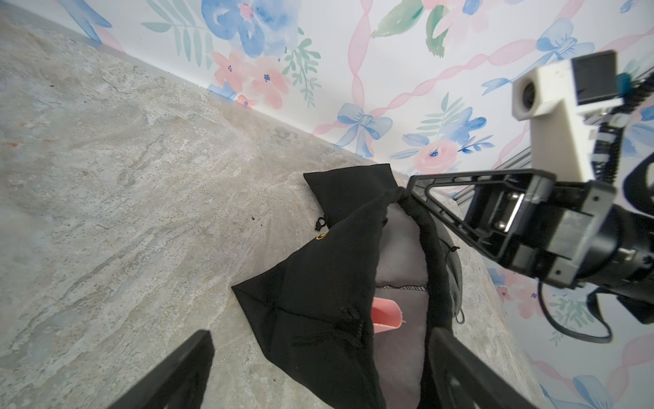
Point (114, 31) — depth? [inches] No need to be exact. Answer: 14 inches from the camera.
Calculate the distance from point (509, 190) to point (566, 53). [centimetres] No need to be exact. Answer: I'd say 55 centimetres.
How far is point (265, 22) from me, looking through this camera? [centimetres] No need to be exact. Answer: 38 centimetres or so.
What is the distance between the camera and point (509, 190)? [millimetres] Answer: It's 171 millimetres away.
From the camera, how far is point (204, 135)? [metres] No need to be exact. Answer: Depth: 0.38 metres.
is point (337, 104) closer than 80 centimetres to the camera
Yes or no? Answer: yes
